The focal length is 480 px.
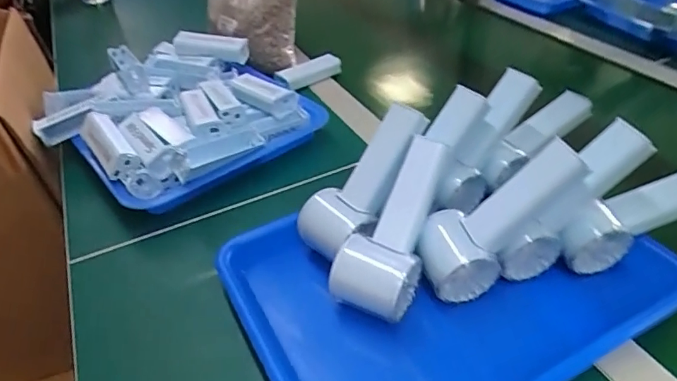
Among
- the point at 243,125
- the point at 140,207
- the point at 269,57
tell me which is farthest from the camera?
the point at 269,57

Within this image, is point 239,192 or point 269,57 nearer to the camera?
point 239,192

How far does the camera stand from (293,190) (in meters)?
0.54

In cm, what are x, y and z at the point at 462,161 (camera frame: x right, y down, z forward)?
(11.4, -2.6, 44.4)

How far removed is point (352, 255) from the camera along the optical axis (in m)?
0.38

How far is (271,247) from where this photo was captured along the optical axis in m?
0.45

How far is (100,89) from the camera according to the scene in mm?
642

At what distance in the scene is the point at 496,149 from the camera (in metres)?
0.47

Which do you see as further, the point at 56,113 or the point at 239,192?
the point at 56,113

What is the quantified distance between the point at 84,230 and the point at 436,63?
0.83 meters

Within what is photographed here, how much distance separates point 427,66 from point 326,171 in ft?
2.18

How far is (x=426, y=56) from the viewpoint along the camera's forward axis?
1106 millimetres

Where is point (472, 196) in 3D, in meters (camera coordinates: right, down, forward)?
(0.126, 0.006, 0.458)

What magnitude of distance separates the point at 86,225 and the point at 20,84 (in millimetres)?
214

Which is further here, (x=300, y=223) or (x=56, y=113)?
(x=56, y=113)

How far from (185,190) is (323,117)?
0.628 ft

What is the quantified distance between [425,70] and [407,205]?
0.79 meters

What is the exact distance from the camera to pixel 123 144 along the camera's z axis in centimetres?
53.6

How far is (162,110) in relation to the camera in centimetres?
60.4

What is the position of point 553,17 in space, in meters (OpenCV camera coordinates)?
(0.433, -0.349, 0.975)

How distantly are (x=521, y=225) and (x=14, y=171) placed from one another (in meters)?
0.52

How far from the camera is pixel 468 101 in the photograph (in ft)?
1.41

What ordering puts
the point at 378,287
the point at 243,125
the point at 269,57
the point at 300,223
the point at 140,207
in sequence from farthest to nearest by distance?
the point at 269,57, the point at 243,125, the point at 140,207, the point at 300,223, the point at 378,287
